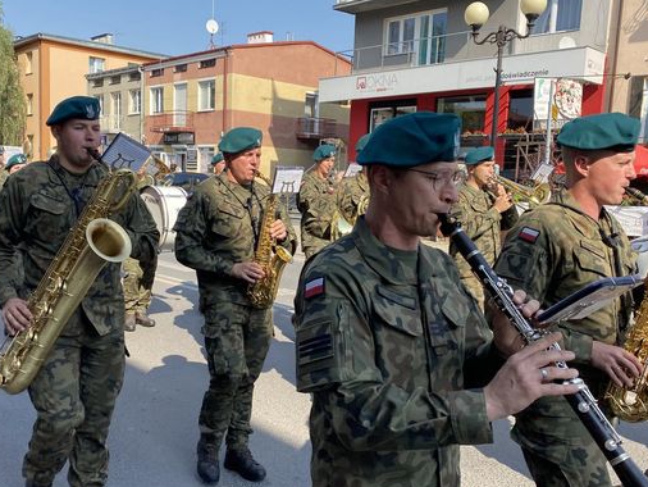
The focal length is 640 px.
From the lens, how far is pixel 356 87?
22.3m

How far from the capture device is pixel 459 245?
2070 millimetres

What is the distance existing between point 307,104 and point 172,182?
51.3 feet

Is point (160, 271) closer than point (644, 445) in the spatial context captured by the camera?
No

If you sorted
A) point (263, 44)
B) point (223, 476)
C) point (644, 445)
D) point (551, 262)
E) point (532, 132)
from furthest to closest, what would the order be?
point (263, 44) → point (532, 132) → point (644, 445) → point (223, 476) → point (551, 262)

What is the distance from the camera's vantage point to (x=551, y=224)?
9.22ft

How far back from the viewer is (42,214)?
10.5 ft

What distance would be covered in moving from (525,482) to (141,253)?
2747mm

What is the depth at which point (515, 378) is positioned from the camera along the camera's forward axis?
1.52 meters

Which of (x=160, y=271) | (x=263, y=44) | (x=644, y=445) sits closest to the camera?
(x=644, y=445)

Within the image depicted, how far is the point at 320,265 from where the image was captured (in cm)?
180

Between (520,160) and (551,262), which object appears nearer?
(551,262)

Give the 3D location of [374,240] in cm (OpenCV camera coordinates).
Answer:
(15, -1, 190)

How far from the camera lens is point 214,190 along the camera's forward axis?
395cm

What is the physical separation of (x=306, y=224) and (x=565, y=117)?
7887mm

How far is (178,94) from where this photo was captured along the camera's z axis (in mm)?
34600

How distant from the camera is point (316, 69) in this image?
3495 cm

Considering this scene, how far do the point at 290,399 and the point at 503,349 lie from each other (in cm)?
351

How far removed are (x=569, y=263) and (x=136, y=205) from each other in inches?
87.0

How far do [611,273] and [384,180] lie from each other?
1439 millimetres

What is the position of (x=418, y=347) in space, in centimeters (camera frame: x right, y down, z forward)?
(27, 30, 185)

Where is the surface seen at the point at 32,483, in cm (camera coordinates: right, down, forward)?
(-151, 124, 318)

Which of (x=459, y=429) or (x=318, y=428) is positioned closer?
(x=459, y=429)
